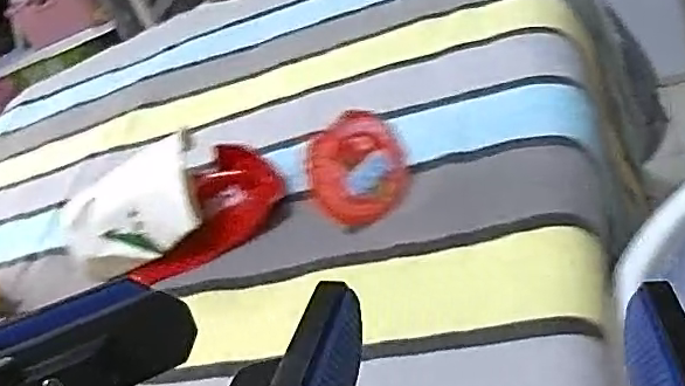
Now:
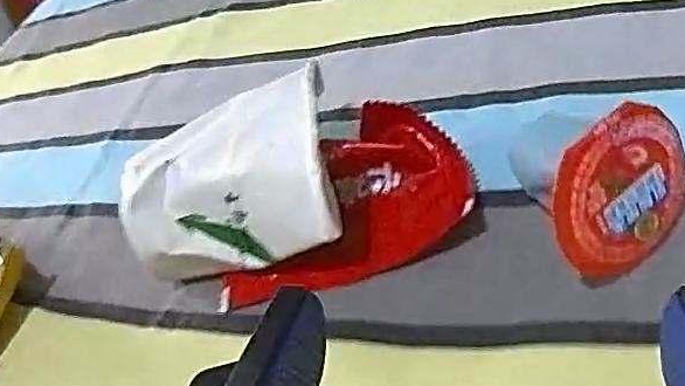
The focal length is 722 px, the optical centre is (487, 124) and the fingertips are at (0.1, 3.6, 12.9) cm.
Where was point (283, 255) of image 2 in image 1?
[168, 247]
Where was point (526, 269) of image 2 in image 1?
[312, 232]
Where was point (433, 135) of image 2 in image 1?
[260, 163]
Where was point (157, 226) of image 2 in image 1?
[87, 241]
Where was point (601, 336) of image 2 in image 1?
[351, 260]
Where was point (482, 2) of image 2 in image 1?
[306, 78]
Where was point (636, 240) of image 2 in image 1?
[374, 200]
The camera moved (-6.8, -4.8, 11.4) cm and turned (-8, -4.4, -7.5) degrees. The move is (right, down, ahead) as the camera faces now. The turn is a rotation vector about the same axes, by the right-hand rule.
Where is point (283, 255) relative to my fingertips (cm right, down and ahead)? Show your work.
Same point in image 1: (168, 247)
Lens distortion: large, but it has little effect on this depth
With the camera's turn undone = (168, 247) rotated by (8, 4.4, 7.5) degrees = (229, 106)
Disparity in y = 106 - 255 = -149 px
Pixels from centre = 106 - 124 = -18 px
Depth = (focal length * move down - pixels from centre * move ahead) / disparity = (722 * (-4.8) - (-18) * 11.4) / (-149) = (-3465.6 - (-205.2)) / (-149) = -3260.4 / (-149) = 21.9 cm
Right of the camera ≈ -6.4 cm
Down from the camera ≈ 4.2 cm
From the fingertips = (right, down, depth) - fingertips = (-6.4, 4.2, 21.9) - (0.1, 3.6, 12.9) = (-6.5, 0.6, 9.0) cm
Is that point where the fingertips would close? no
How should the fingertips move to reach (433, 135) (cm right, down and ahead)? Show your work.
Same point in image 1: (260, 163)
Lens distortion: too large to triangulate
Depth by eye ≈ 24.7 cm
Right of the camera = (x - centre x) * depth / focal length = (433 - 487) * 24.7 / 722 = -1.8 cm
Down from the camera = (y - centre y) * depth / focal length = (135 - 124) * 24.7 / 722 = 0.4 cm
From the fingertips = (right, down, depth) - fingertips = (-1.8, 0.4, 24.7) - (0.1, 3.6, 12.9) = (-1.9, -3.2, 11.8) cm
Is that point where the fingertips would close? no
